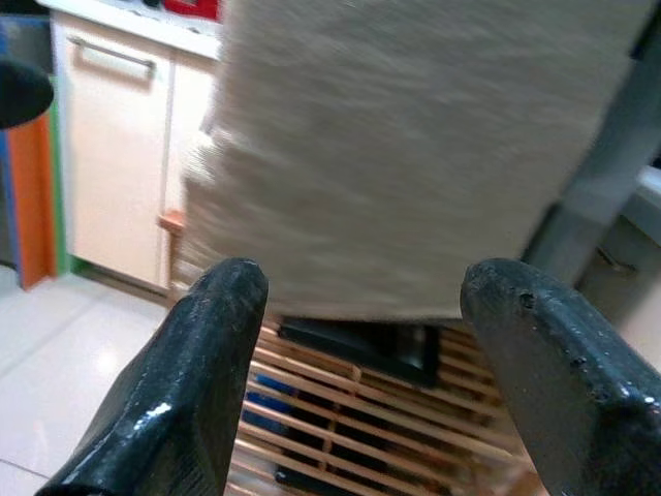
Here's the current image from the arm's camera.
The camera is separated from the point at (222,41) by 30.6 cm.
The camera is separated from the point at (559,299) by 7.1 cm.
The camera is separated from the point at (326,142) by 31.8 cm.
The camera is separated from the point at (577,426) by 6.3 cm.
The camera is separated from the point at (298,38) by 28.8 cm.
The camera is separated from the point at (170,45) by 93.4 cm.
